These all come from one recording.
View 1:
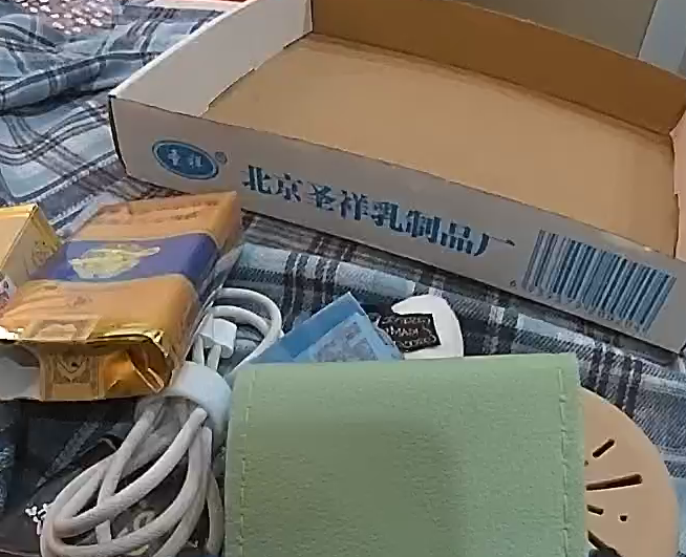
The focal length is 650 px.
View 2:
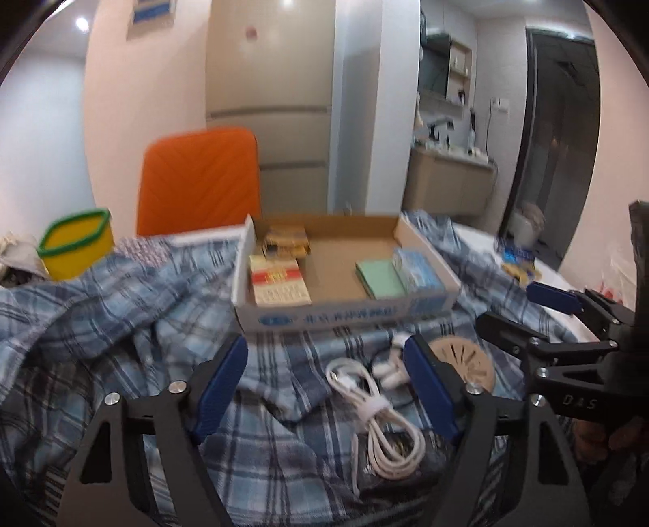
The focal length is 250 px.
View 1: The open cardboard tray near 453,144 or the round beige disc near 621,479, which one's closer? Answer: The round beige disc
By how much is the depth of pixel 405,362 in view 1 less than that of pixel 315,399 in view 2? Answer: 4.5 centimeters
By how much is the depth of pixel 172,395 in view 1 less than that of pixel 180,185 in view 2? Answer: 38.8 centimeters
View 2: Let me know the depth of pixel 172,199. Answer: 54.1 centimeters
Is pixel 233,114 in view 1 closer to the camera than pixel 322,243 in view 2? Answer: Yes
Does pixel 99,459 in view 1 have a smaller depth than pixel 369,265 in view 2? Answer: Yes
